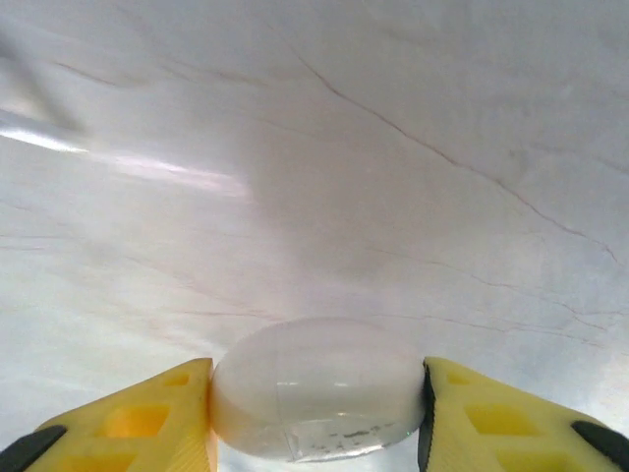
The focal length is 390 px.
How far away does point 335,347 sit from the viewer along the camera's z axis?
0.251ft

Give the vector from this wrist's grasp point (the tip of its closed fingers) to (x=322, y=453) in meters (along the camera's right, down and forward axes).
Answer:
(0.001, 0.009, -0.014)

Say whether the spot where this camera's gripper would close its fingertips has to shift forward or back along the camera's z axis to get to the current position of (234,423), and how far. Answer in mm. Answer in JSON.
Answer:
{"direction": "back", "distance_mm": 17}

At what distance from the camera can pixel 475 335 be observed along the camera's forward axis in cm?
13.8

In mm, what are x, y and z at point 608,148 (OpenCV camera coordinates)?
(77, -23, 98)

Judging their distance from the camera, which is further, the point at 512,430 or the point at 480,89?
the point at 480,89

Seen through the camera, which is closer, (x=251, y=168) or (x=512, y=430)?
(x=512, y=430)

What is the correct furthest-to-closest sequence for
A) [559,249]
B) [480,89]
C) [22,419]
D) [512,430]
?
[22,419]
[559,249]
[480,89]
[512,430]

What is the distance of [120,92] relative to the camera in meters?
0.101

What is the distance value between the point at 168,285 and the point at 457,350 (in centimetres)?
10.9

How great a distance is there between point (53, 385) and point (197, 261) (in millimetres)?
115

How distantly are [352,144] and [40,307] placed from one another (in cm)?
13.7

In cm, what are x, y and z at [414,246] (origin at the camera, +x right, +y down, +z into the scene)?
(3.2, 0.3, 12.0)

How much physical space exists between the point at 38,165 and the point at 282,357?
9.7 centimetres

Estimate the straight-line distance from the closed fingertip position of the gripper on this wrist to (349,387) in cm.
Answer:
2.2

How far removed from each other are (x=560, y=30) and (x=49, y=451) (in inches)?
4.93

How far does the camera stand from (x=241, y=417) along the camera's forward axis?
0.244 ft

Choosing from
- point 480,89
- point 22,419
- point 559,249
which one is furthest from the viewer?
point 22,419

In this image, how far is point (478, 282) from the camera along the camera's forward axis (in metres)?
0.125

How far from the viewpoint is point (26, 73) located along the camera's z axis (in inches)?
3.95

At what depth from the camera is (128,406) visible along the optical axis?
69mm

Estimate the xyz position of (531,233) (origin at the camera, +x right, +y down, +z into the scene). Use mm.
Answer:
(65, -1, 113)

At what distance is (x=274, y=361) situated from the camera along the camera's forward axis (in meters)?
0.075

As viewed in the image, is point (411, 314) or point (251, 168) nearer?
point (251, 168)

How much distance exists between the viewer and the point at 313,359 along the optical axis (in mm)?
75

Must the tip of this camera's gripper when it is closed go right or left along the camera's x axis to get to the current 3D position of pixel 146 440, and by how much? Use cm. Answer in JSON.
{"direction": "left", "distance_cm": 2.7}
